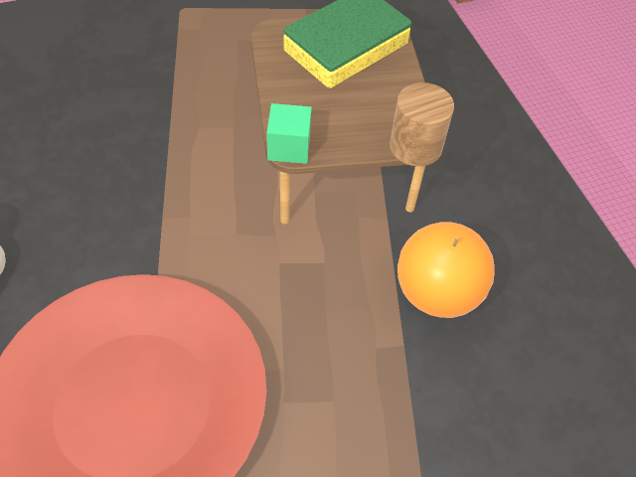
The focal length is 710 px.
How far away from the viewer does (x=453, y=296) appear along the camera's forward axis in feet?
1.767

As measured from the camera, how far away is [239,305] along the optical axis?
1.928 ft

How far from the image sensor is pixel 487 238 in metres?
0.635

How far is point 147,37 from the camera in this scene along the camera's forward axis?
763mm

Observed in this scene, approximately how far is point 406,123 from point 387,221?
0.445 feet

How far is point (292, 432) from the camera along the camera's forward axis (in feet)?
1.738

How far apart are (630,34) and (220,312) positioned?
1731 millimetres

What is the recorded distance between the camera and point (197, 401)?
536mm

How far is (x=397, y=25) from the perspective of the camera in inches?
24.06

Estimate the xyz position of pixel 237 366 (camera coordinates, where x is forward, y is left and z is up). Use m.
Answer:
(0.542, 0.061, -0.097)

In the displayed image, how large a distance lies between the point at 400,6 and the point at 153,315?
0.466 meters

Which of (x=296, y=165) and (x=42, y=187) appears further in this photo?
(x=42, y=187)

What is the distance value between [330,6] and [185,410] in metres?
0.361

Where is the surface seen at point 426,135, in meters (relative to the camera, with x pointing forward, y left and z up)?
(0.527, -0.081, 0.077)

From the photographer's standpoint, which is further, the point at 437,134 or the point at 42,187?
the point at 42,187

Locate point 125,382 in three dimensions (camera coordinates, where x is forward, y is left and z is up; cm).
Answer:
(54.3, 14.6, -10.9)

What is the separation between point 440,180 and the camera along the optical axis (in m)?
0.670

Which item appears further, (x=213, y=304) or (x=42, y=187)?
(x=42, y=187)

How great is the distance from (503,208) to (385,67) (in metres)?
0.171

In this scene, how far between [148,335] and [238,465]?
135 millimetres

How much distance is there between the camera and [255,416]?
512 mm
